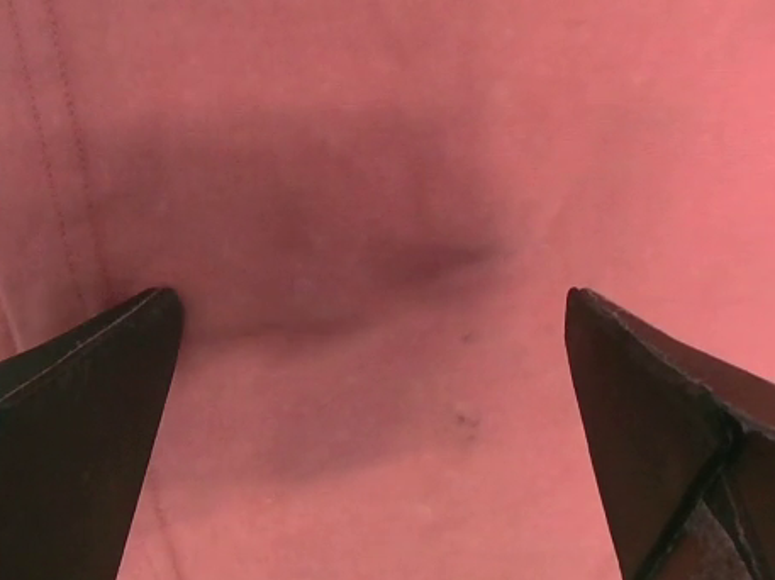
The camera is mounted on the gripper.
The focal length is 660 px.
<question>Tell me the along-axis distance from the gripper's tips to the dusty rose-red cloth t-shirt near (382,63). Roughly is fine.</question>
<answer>Around 4 centimeters to go.</answer>
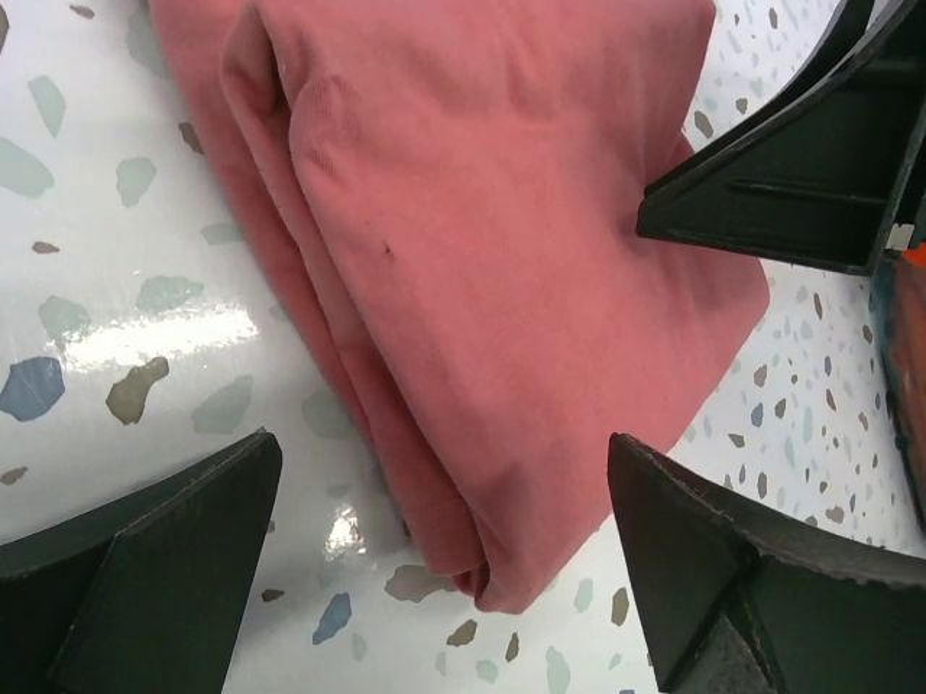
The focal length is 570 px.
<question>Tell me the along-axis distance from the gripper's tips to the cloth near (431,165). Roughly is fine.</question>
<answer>Around 7 centimeters to go.</answer>
